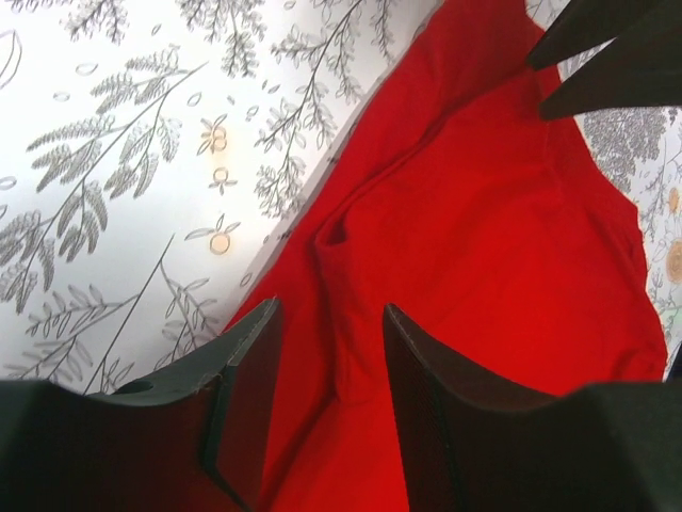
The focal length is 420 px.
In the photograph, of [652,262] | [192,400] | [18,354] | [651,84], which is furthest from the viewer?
[652,262]

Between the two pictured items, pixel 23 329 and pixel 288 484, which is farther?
pixel 288 484

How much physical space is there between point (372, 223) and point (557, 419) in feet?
0.52

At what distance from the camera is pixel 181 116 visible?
6.32 inches

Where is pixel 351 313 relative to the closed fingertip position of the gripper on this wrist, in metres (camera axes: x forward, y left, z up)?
(0.031, -0.009, -0.005)

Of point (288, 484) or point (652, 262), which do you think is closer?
point (288, 484)

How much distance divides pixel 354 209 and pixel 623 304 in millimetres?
252

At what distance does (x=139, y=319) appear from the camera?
0.16m

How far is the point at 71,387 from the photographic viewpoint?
0.488ft

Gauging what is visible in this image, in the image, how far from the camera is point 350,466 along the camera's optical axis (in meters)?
0.21

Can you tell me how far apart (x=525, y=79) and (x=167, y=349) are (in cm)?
23.2

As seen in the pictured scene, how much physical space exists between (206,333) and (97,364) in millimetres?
40

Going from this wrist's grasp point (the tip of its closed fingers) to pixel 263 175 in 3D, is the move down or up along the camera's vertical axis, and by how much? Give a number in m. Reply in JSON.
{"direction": "up", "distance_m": 0.054}

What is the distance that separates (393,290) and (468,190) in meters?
0.07

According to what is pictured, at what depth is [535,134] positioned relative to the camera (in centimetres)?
24.9

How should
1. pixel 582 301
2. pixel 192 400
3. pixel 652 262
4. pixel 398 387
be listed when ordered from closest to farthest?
pixel 192 400, pixel 398 387, pixel 582 301, pixel 652 262

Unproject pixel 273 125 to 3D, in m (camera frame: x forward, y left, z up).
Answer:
(0.179, 0.025, 0.057)

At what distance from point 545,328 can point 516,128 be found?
0.13 metres

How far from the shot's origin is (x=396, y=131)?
0.665ft

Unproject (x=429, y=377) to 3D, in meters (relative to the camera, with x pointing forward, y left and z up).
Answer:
(0.082, -0.019, -0.023)

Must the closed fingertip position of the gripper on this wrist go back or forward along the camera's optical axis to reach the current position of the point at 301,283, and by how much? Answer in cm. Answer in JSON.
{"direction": "forward", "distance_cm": 3.3}

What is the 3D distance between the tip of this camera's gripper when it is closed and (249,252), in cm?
4.9

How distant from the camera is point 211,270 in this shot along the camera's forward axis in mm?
170

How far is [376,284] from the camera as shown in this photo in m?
0.19

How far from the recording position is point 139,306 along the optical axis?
15.8cm

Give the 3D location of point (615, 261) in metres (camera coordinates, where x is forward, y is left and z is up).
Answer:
(0.304, -0.208, -0.001)

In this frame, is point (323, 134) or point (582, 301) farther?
point (582, 301)
